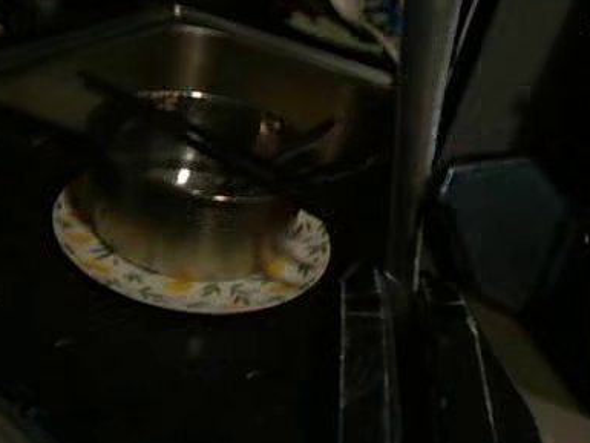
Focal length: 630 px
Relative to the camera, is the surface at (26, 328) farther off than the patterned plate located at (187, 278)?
No
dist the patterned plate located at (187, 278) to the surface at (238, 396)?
~99 mm
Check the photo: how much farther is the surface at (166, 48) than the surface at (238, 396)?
~526 mm
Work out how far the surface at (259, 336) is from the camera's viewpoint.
~367 mm
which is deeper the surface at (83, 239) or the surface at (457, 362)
The surface at (83, 239)
